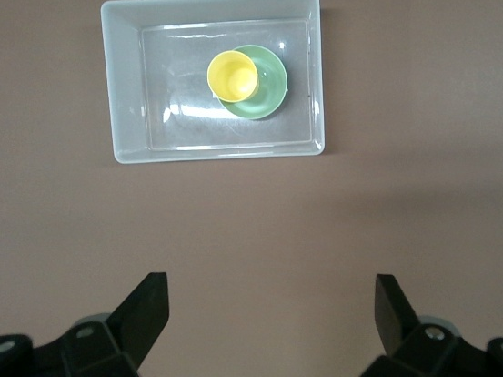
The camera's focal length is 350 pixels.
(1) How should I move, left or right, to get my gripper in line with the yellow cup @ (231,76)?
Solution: Going by the photo, left.
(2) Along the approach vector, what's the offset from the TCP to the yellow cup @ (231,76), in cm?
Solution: The yellow cup @ (231,76): 40.9 cm.
